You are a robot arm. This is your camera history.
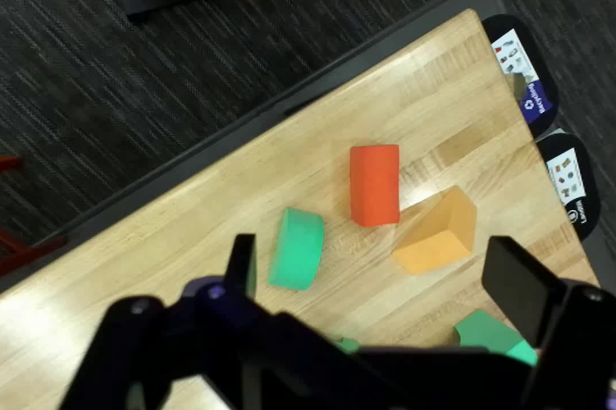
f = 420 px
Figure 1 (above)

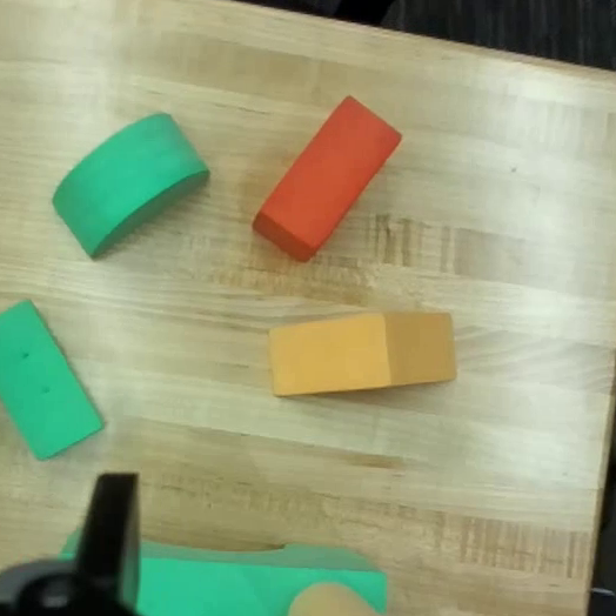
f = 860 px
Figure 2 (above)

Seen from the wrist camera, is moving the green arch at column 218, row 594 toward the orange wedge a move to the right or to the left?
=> right
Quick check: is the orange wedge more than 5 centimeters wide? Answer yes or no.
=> no
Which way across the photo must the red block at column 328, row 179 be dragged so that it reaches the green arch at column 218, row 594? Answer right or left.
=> left
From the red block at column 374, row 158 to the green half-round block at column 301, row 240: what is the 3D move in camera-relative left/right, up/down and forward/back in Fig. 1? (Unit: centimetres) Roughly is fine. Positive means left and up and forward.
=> +7, -8, +0
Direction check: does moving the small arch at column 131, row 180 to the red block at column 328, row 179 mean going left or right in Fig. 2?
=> right
